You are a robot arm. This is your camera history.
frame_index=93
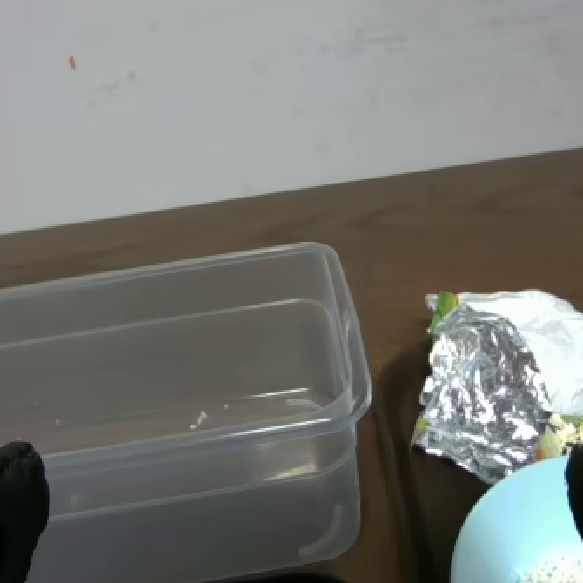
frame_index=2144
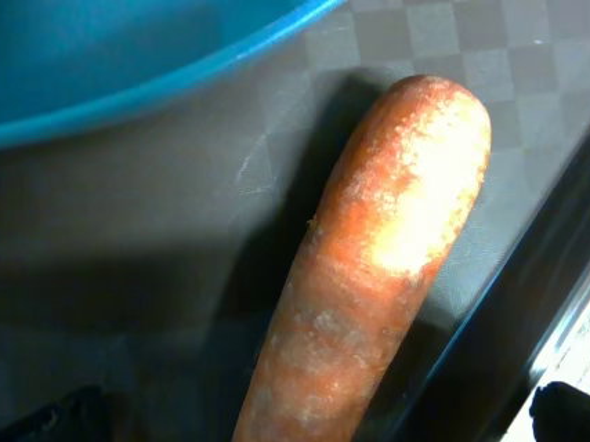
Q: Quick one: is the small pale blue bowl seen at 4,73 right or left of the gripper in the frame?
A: left
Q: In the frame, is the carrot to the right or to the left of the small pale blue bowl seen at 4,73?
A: right
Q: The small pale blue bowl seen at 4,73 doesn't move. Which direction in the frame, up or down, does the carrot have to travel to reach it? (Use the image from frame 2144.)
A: up
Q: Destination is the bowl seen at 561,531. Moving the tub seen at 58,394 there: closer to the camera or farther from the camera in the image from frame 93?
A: closer
